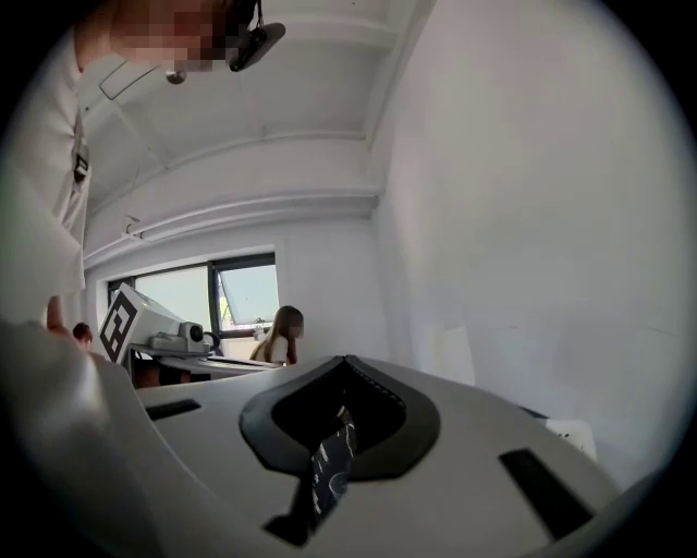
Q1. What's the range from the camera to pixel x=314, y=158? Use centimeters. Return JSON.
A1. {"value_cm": 164.4}

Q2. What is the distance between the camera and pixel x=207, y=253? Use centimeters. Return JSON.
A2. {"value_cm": 149.1}

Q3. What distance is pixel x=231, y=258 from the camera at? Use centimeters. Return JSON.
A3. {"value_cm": 174.6}

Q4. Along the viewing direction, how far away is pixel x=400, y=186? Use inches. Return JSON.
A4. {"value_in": 42.2}

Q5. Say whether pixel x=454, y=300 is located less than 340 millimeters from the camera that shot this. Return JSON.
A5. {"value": false}

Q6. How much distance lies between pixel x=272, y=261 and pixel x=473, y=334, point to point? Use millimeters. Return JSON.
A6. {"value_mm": 1938}

